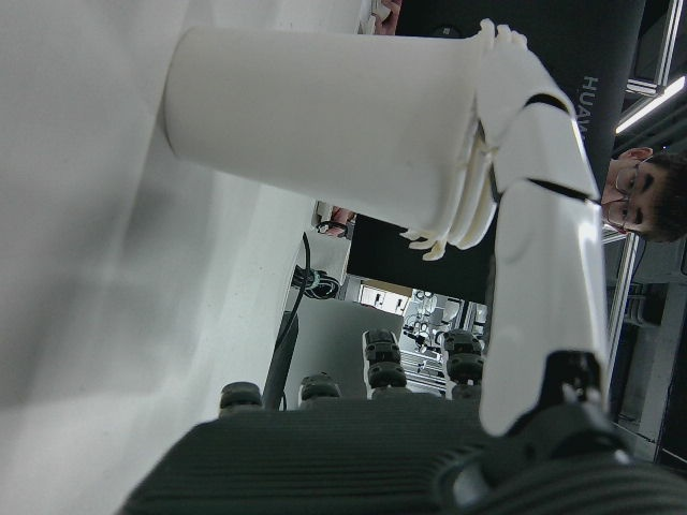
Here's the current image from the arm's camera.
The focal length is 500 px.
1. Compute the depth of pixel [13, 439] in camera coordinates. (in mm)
Roughly 140 mm from the viewpoint.
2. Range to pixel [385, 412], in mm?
That's 101 mm.
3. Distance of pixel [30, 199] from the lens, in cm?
Its depth is about 13 cm.
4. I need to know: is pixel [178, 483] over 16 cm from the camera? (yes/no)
no
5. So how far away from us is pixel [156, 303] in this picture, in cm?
21 cm from the camera.
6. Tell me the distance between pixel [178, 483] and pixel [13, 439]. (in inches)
Just about 4 in.
